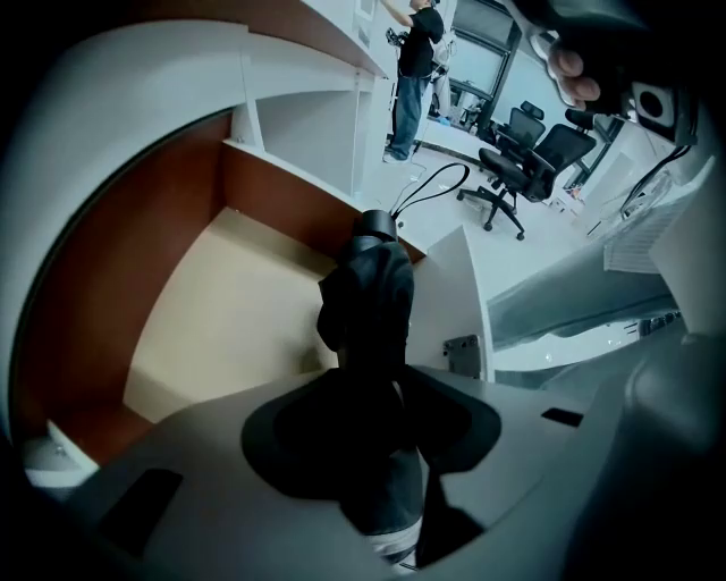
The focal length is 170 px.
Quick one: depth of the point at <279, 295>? 20.1 cm
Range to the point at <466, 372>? 11.3 cm
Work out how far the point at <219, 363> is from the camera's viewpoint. 14.0 cm
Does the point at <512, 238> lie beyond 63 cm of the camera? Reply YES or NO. YES
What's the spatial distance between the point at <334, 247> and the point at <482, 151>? 191.5 cm
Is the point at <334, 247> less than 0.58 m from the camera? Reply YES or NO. YES
